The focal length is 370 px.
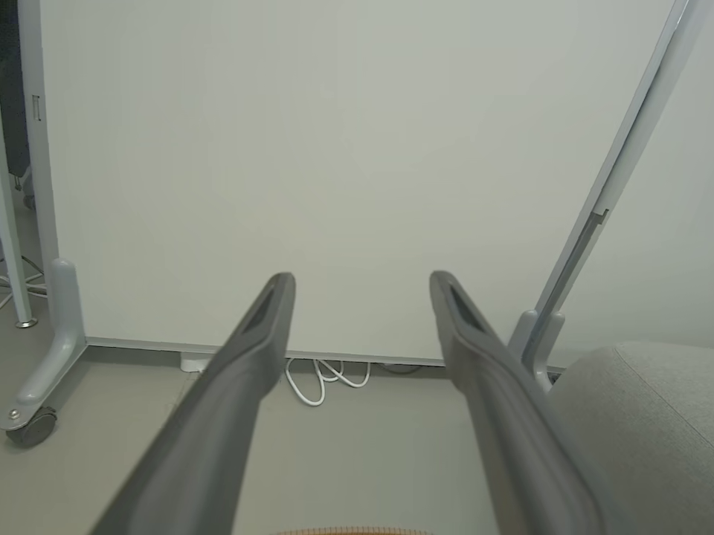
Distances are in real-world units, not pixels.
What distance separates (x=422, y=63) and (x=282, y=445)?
71.1 centimetres

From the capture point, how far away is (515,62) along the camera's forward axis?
581 millimetres

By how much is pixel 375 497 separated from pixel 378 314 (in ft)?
1.096

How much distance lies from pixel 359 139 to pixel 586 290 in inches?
25.34

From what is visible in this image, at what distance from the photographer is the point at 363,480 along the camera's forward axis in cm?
65.4

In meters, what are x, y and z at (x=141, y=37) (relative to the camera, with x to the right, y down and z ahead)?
(-0.306, -0.328, 0.510)

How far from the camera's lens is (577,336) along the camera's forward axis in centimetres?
90.2

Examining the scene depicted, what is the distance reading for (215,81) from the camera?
0.546 meters

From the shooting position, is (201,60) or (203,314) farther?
(203,314)

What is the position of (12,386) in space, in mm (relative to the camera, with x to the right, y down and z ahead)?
(-637, 220, 679)

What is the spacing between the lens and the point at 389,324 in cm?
80.0

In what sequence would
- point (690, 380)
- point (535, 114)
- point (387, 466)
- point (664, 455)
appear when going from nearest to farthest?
point (664, 455)
point (690, 380)
point (535, 114)
point (387, 466)

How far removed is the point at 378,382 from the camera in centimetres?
87.8

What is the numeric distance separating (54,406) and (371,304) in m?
0.607

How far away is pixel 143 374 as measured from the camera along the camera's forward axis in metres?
0.766

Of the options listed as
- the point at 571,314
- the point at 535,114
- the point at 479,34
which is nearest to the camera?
the point at 479,34

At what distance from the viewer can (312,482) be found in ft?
2.083

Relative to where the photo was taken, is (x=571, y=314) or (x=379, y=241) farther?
(x=571, y=314)

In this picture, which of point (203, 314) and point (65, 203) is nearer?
point (65, 203)

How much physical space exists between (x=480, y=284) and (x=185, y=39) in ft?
2.260

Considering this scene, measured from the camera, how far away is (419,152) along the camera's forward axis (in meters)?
0.633

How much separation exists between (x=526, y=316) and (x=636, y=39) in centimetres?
58.4

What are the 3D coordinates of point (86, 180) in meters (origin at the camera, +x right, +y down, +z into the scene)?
(-0.435, -0.140, 0.591)
